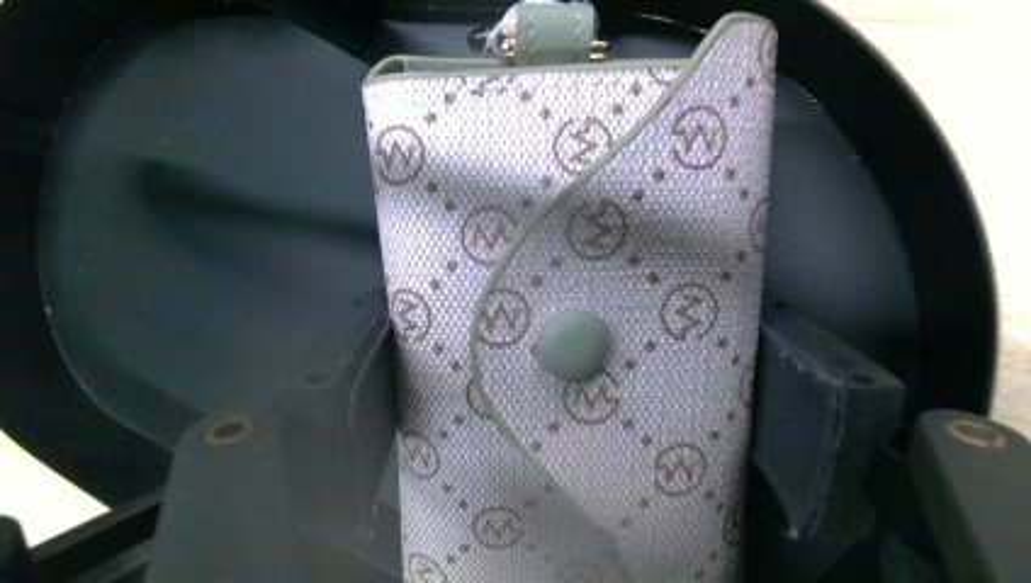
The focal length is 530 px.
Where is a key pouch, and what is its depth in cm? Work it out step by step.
Position in the image: (570, 176)
Edges: (390, 298), (759, 298)
Apparent size = 759 - 390 = 369 px
Actual size ≈ 5.6 cm
Depth = focal length · actual size / apparent size = 530 · 5.6 / 369 = 8.0 cm
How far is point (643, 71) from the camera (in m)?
0.070
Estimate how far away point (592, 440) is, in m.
0.080
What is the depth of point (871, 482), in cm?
6.7
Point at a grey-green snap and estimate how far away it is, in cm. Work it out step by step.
Position in the image: (575, 336)
Edges: (536, 344), (609, 344)
Apparent size = 609 - 536 = 73 px
Actual size ≈ 1.1 cm
Depth = focal length · actual size / apparent size = 530 · 1.1 / 73 = 8.0 cm
